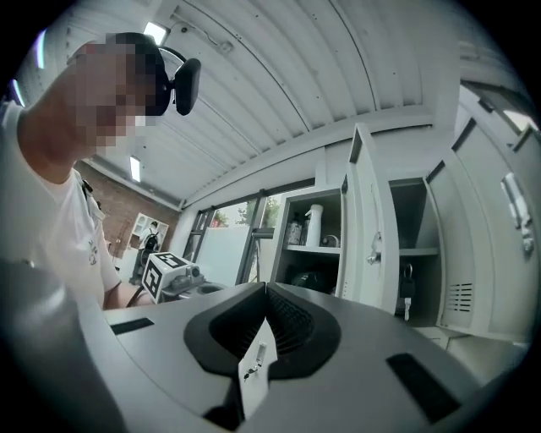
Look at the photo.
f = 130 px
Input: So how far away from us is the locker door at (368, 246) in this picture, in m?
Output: 0.197
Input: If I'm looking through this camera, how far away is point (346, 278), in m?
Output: 0.311
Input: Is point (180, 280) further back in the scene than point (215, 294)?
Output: Yes.
